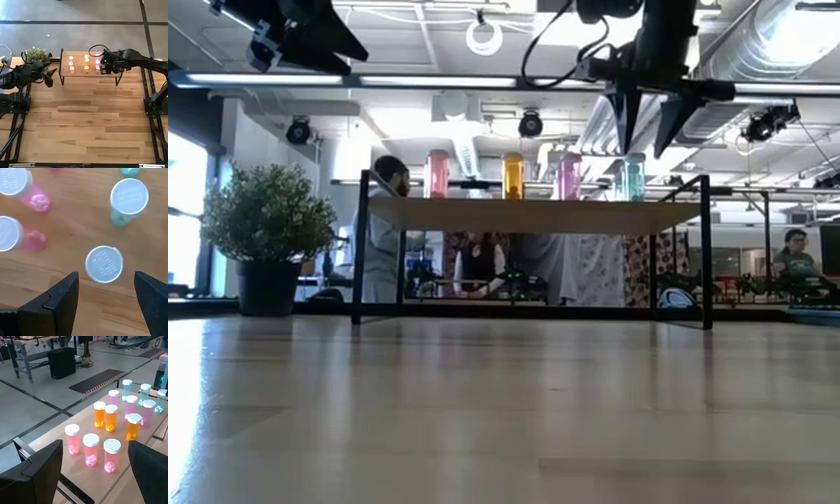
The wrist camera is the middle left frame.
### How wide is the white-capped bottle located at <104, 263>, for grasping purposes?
2.4 cm

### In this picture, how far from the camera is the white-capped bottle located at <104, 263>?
9.7 cm

